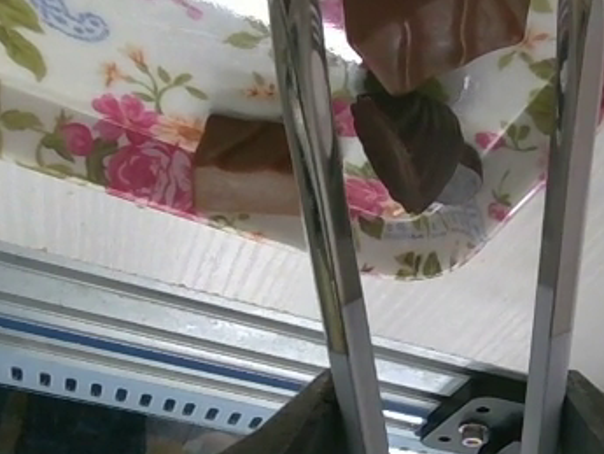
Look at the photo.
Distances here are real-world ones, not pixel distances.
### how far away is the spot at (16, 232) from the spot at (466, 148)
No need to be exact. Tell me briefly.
15 cm

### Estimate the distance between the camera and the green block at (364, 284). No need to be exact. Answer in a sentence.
I don't see any green block in this image.

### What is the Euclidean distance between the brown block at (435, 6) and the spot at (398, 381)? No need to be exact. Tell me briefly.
About 22 cm apart.

